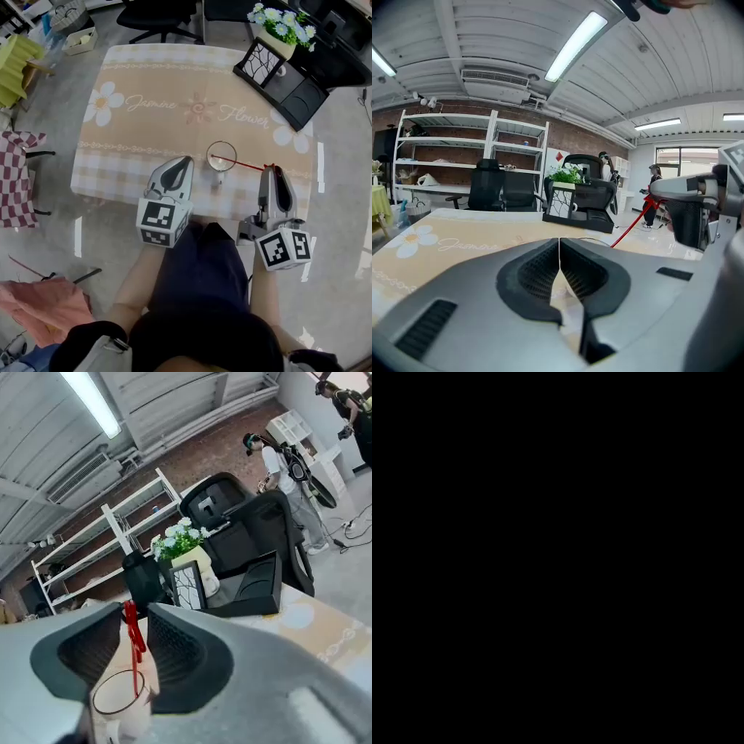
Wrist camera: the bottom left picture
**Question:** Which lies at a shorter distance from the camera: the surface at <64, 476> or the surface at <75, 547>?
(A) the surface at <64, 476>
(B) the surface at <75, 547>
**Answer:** (A)

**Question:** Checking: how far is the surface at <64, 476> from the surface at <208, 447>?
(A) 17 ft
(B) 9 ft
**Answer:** (B)

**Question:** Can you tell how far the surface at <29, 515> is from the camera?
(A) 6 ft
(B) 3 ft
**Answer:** (A)

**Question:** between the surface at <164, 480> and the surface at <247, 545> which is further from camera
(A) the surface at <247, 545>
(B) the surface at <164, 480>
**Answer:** (B)

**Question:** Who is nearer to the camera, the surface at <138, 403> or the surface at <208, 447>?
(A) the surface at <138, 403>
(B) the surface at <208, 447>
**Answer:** (A)

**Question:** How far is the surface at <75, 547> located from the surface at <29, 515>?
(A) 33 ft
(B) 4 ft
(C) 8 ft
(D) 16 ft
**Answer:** (B)

